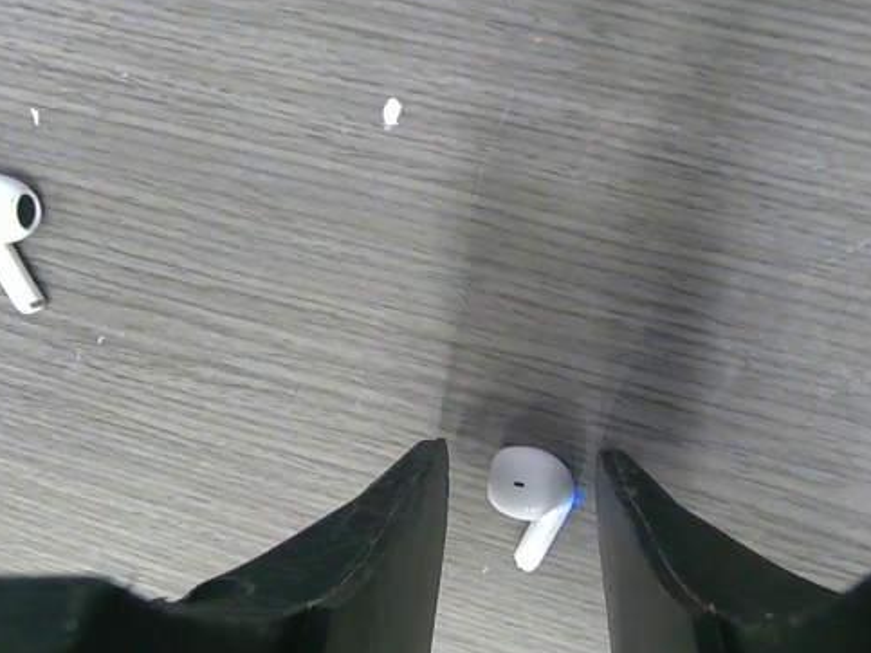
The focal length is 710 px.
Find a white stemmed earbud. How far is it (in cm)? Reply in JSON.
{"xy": [531, 482], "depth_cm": 14.9}
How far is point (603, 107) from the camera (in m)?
0.12
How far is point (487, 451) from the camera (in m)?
0.15
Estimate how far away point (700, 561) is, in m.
0.09
